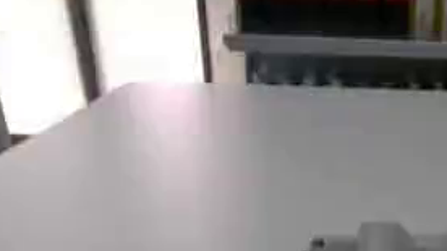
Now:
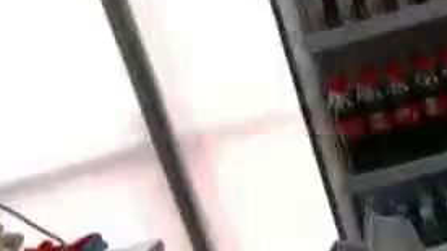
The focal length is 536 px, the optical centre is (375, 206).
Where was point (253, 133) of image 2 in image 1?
out of view
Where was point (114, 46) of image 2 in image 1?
out of view
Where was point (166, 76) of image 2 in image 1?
out of view
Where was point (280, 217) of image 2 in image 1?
[179, 65]
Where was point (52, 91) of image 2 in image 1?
out of view
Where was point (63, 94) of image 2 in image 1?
out of view
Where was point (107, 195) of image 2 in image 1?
out of view
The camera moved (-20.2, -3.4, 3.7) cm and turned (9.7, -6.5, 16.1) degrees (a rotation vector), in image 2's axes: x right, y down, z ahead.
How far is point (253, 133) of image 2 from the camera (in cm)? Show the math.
In image 1: out of view, so can't triangulate
Estimated depth ≈ 196.1 cm
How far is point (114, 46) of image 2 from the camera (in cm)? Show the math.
In image 1: out of view, so can't triangulate
Estimated depth ≈ 187.7 cm
